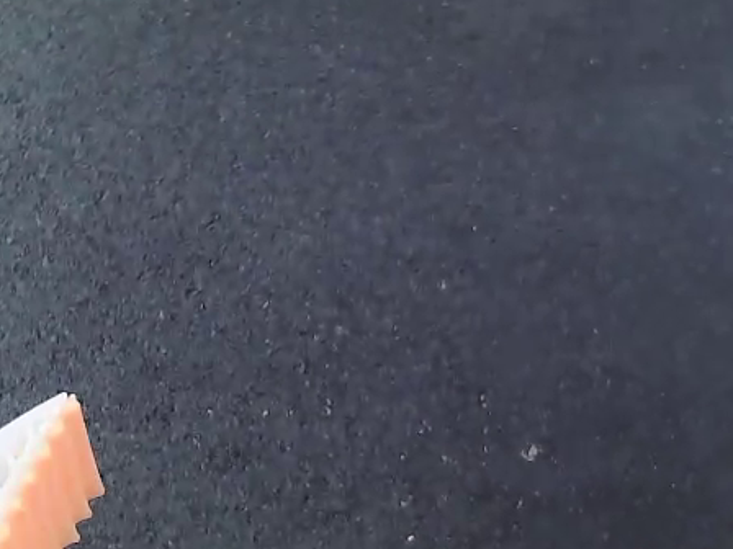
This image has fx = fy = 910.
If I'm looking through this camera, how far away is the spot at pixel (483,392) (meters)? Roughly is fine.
0.22
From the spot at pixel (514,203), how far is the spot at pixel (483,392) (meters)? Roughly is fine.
0.05
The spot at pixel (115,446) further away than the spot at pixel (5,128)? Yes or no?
no
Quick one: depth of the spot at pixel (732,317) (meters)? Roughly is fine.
0.23
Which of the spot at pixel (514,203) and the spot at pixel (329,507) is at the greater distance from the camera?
spot at pixel (514,203)
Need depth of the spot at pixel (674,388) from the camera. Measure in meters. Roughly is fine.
0.22
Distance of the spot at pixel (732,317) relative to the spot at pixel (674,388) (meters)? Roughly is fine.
0.03
